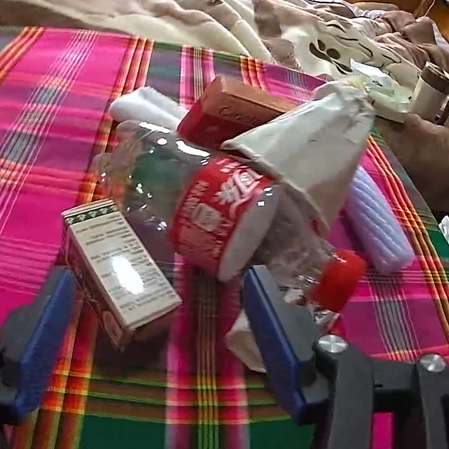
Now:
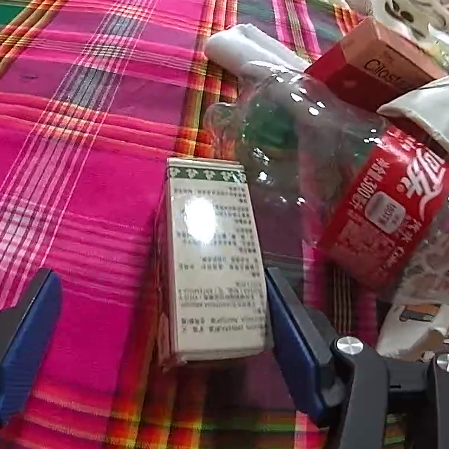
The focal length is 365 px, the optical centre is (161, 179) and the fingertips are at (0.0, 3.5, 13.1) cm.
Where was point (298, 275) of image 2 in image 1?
[171, 275]
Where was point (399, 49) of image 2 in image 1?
[245, 96]
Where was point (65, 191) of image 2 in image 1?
[0, 221]
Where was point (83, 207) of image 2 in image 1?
[12, 232]
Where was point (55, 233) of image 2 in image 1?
out of view
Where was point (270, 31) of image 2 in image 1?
[172, 88]
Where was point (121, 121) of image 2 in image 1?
[42, 172]
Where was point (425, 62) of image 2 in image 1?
[278, 102]
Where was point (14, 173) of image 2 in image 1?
out of view
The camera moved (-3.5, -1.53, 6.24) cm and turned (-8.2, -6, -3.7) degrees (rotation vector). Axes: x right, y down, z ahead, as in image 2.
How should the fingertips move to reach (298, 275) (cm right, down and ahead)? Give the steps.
Match in image 1: (171, 275)
Lens distortion: too large to triangulate
Depth ≈ 14.4 cm
Right of the camera ≈ 5.8 cm
Down from the camera ≈ 4.1 cm
Offset = (right, down, depth) - fingertips = (5.8, 4.1, 14.4) - (0.0, 3.5, 13.1) = (5.8, 0.6, 1.3) cm
Would the fingertips close on that exact spot? no
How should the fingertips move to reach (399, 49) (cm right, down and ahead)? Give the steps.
Match in image 1: (245, 96)
Lens distortion: too large to triangulate
Depth ≈ 13.6 cm
Right of the camera ≈ 11.1 cm
Down from the camera ≈ -6.1 cm
Offset = (right, down, depth) - fingertips = (11.1, -6.1, 13.6) - (0.0, 3.5, 13.1) = (11.1, -9.6, 0.5) cm
Would the fingertips close on that exact spot? no
